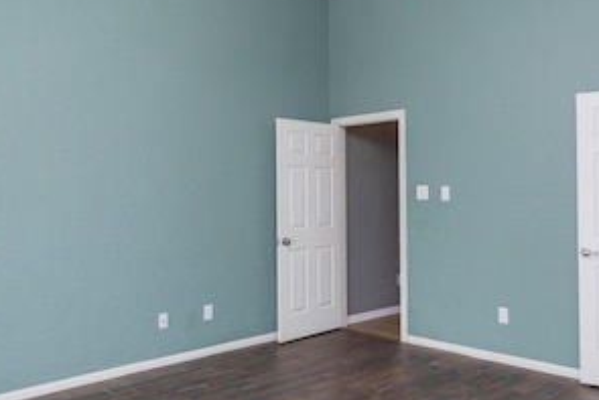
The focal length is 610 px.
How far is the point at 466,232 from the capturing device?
4948 millimetres

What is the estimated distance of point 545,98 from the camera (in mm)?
4385

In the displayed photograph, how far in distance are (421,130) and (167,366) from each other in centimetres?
286

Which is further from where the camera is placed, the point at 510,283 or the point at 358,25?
the point at 358,25

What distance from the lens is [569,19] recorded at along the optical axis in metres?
4.24

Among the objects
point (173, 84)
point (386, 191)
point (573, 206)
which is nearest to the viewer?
point (573, 206)

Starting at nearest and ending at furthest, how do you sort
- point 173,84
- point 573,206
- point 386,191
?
1. point 573,206
2. point 173,84
3. point 386,191

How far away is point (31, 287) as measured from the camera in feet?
14.1

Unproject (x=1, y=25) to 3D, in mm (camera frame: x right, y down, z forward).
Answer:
(-1931, -1155, 4166)

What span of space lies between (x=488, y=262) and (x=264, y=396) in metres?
2.02

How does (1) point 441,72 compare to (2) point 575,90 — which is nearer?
(2) point 575,90

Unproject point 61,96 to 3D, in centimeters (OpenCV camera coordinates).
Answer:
(-164, -74, 443)

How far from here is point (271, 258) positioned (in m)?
5.62

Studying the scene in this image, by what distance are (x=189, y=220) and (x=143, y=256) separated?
0.48 m

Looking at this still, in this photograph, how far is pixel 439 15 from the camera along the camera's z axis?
16.7 feet

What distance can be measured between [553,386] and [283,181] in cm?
282

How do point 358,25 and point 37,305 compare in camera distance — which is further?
point 358,25

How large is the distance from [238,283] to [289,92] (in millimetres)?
1846

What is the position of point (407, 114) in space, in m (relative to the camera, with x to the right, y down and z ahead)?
(1.00, -0.78, 5.40)

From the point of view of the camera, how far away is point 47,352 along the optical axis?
4.39 meters

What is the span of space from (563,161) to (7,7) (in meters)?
3.98

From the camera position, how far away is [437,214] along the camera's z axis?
518cm

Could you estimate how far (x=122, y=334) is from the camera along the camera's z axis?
4738 millimetres
